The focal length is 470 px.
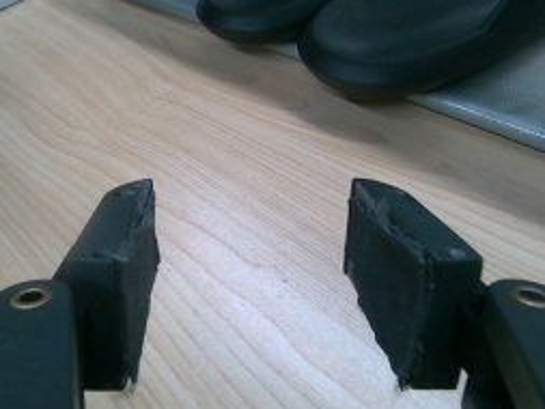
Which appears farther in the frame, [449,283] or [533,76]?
[533,76]

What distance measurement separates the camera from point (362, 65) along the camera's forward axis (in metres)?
0.233

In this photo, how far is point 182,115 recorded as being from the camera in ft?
0.922

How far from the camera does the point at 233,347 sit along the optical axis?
193 mm

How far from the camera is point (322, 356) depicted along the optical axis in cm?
18.7

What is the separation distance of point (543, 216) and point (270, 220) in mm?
116

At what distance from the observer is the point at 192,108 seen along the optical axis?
0.930 ft

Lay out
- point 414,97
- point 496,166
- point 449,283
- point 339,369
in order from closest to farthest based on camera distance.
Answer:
1. point 449,283
2. point 339,369
3. point 496,166
4. point 414,97

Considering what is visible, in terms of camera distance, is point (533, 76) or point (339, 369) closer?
point (339, 369)

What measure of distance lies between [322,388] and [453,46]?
0.168 meters

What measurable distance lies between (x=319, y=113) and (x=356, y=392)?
14.9cm

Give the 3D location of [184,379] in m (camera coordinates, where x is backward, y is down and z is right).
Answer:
(-0.187, 0.071, -0.036)

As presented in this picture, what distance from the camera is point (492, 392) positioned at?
72 millimetres

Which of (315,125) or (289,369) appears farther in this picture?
(315,125)

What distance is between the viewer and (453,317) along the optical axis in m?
0.079

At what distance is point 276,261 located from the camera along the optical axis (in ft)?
0.703

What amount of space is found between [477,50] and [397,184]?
0.248ft

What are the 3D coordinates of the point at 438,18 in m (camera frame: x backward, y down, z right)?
(-0.245, -0.094, 0.083)

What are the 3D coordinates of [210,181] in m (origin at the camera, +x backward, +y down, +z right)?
(-0.247, -0.012, -0.034)

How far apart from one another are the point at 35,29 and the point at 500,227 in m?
0.372

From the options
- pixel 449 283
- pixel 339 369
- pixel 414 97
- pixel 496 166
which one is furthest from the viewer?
pixel 414 97

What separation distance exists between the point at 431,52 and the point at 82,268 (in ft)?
0.702

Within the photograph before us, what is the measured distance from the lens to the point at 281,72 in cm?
29.2
